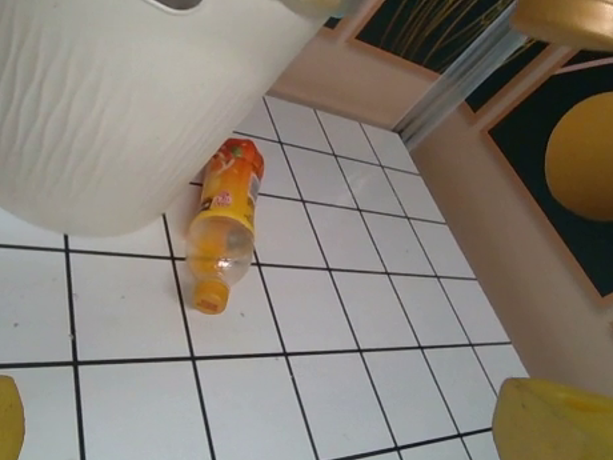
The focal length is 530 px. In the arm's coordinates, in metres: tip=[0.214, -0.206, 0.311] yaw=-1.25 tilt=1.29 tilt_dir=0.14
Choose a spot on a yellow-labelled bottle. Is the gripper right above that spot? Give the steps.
Yellow-labelled bottle: at (221, 227)
Spot straight below the gripper: below the image
Gap right in the image ≈ 0.116 m
Gap up in the image ≈ 0.291 m
Image right, in the arm's axes = (cos(yaw), sin(yaw)) = (cos(-1.25), sin(-1.25)) = (0.315, -0.949)
Image up, in the arm's axes = (-sin(yaw), cos(yaw)) = (0.949, 0.315)
Move = gap right × image right + gap up × image up = 0.116 × (0.315, -0.949) + 0.291 × (0.949, 0.315) = (0.313, -0.018) m
Target = tip + move = (0.214, -0.206) + (0.313, -0.018) = (0.527, -0.224) m
Distance to move = √(0.313² + (-0.018)²) = 0.314 m
Lined up (within 0.02 m)? 0.314 ≥ 0.02, so no
